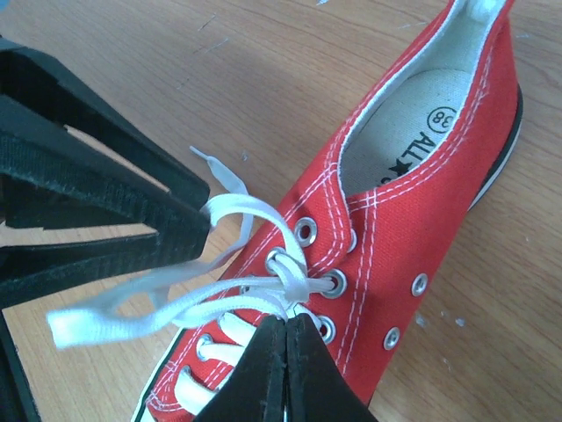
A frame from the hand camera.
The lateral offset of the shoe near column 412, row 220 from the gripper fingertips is 40 mm to the right.
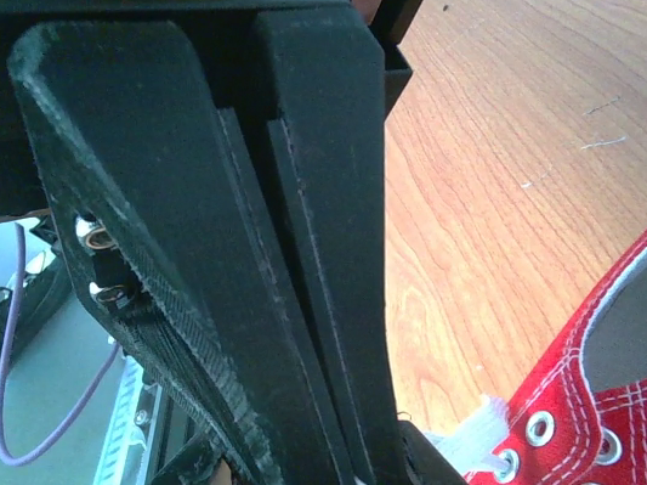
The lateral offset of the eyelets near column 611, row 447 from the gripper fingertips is 82 mm to the right.
